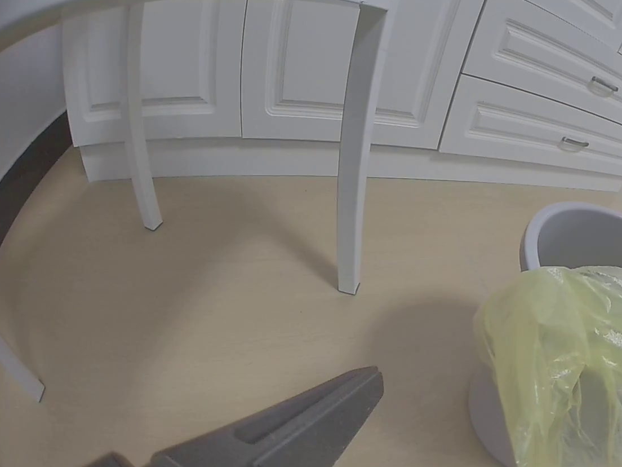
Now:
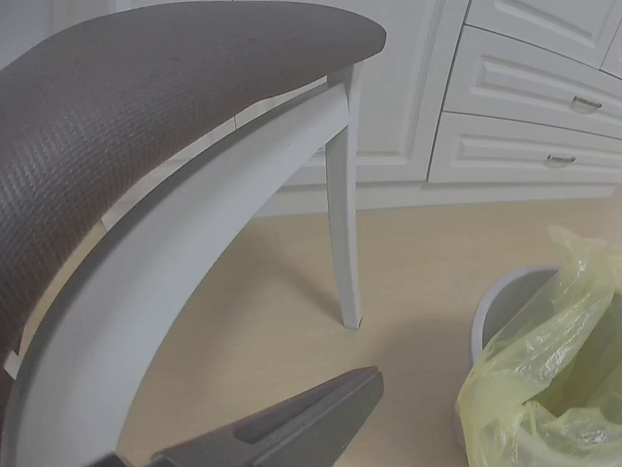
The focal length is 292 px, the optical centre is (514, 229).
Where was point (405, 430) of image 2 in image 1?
[409, 415]
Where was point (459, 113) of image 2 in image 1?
[478, 78]
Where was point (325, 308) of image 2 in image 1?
[318, 270]
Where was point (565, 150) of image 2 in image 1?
[579, 134]
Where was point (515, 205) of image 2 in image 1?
[526, 188]
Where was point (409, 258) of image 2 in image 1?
[416, 227]
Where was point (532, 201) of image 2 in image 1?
[542, 186]
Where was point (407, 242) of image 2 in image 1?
[413, 212]
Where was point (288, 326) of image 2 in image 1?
[272, 287]
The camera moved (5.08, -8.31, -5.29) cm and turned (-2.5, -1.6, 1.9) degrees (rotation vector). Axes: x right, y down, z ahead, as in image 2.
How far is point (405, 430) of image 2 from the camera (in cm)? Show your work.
Match in image 1: (409, 415)
Lens distortion: too large to triangulate
Depth ~ 34.6 cm
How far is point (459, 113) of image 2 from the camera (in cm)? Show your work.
Match in image 1: (478, 78)
Lens distortion: too large to triangulate
Depth ~ 60.7 cm
